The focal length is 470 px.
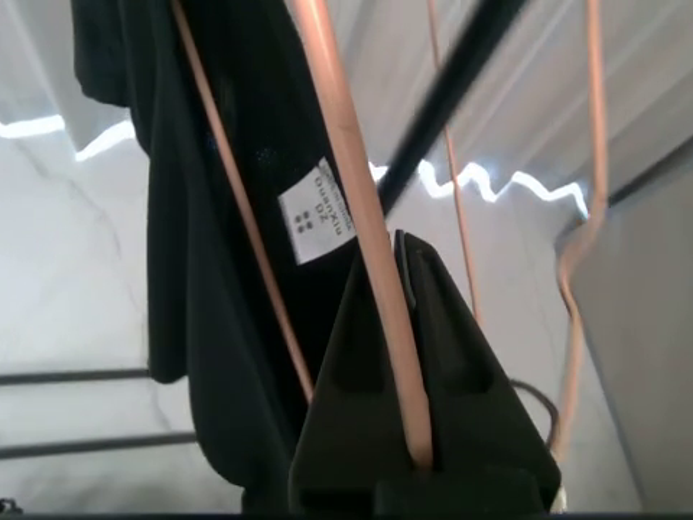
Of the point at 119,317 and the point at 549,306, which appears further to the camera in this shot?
the point at 549,306

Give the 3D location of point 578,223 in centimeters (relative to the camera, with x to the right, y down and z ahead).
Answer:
(76.8, -12.3, 153.3)

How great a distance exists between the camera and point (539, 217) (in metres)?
1.518

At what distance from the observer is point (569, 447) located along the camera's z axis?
1204 millimetres

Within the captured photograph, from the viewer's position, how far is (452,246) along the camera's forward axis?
4.617 ft

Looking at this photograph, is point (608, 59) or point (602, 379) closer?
point (608, 59)

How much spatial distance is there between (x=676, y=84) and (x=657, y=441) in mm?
884

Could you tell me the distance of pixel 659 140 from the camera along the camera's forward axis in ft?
4.208

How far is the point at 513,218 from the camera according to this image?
1.491 meters

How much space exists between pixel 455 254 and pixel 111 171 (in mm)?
969

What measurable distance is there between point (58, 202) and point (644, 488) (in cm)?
163.9

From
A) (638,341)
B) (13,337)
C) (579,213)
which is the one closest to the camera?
(13,337)

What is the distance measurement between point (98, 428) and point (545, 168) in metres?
1.390

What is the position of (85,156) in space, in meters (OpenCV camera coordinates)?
(-0.660, -0.262, 1.185)

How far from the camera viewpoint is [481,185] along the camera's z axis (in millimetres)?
1500

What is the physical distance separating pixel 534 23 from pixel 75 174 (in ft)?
3.636

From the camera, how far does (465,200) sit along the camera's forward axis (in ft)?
4.930

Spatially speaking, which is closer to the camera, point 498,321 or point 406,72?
point 406,72

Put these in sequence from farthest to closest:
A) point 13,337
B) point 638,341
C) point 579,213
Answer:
point 579,213 → point 638,341 → point 13,337

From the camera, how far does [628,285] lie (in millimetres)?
1267

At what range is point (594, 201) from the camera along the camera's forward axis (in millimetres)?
1375

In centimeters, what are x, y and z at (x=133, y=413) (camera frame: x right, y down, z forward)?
(-45.1, 32.5, 99.1)

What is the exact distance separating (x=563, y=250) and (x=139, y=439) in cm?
129.5
